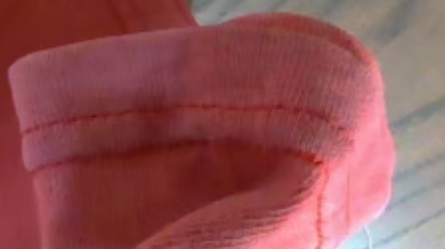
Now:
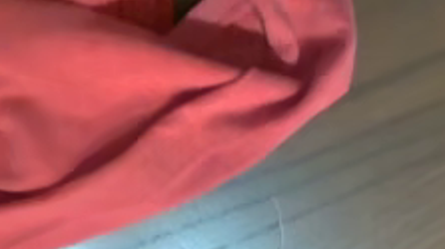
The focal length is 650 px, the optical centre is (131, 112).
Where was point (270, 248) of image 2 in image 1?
out of view
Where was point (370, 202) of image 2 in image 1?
out of view
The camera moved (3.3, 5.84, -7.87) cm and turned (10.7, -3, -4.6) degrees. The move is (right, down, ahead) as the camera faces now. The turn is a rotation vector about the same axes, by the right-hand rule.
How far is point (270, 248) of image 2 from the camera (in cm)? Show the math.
In image 1: out of view, so can't triangulate
Depth ≈ 33.5 cm
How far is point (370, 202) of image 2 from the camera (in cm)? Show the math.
In image 1: out of view, so can't triangulate
Depth ≈ 33.3 cm
